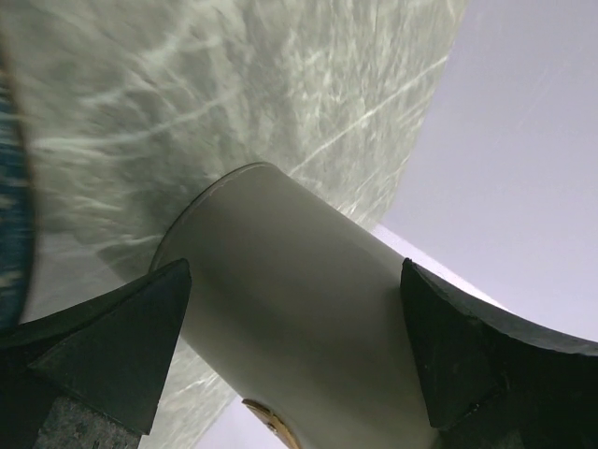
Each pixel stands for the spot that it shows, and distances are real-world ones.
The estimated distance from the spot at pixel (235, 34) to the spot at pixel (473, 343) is 120 mm.
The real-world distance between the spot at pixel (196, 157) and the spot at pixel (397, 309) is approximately 99 mm.
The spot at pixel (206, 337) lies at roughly 152 mm from the camera.
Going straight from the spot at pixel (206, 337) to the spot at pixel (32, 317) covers 62 mm.
